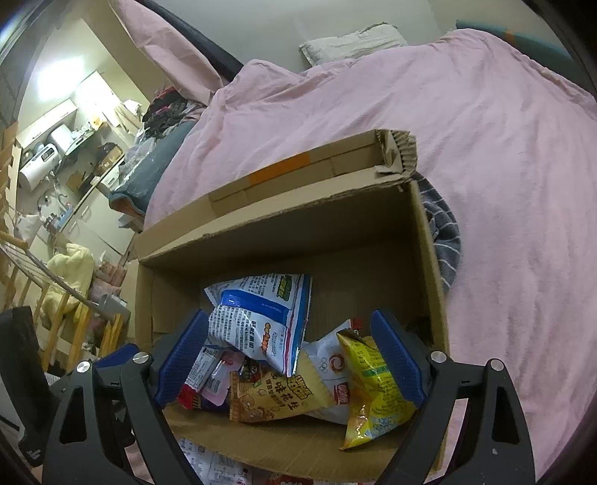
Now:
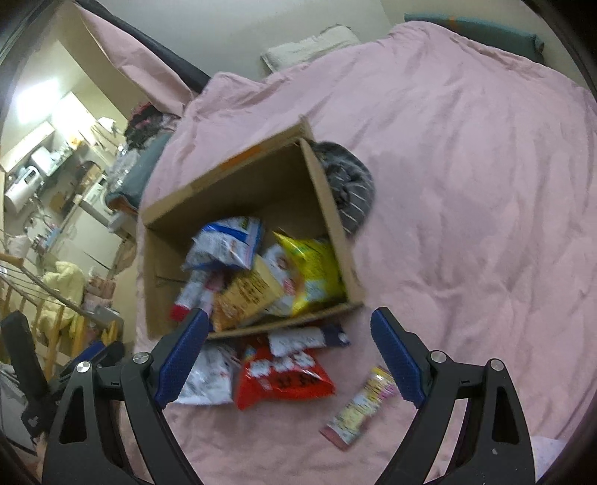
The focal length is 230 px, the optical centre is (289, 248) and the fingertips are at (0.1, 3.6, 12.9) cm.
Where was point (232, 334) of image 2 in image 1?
[256, 464]
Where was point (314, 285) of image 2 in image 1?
[386, 420]
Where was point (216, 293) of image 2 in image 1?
[235, 376]
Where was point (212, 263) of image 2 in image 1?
[231, 348]
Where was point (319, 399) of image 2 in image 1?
out of view
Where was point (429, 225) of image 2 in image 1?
[523, 317]
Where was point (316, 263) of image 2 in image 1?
[392, 402]
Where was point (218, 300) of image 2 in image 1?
[237, 389]
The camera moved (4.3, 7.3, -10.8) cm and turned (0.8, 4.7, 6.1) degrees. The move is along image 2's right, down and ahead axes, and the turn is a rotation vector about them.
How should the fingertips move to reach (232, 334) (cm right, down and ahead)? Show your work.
In image 1: (256, 464)
Lens distortion: too large to triangulate
Estimated depth ≈ 20.9 cm
Right of the camera ≈ -5.5 cm
Down from the camera ≈ 8.5 cm
Offset = (right, down, depth) - fingertips = (-5.5, 8.5, 20.9) - (0.1, 3.6, 12.9) = (-5.6, 4.9, 8.0) cm
If I closed now, would that point be between the fingertips? no
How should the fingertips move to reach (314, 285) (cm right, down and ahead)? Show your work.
In image 1: (386, 420)
Lens distortion: too large to triangulate
Estimated depth ≈ 22.0 cm
Right of the camera = (x - centre x) · depth / focal length = (314 - 289) · 22.0 / 230 = 2.4 cm
Down from the camera = (y - centre y) · depth / focal length = (285 - 248) · 22.0 / 230 = 3.5 cm
Offset = (right, down, depth) - fingertips = (2.4, 3.5, 22.0) - (0.1, 3.6, 12.9) = (2.3, -0.1, 9.1) cm
If I closed now, would that point be between the fingertips? no
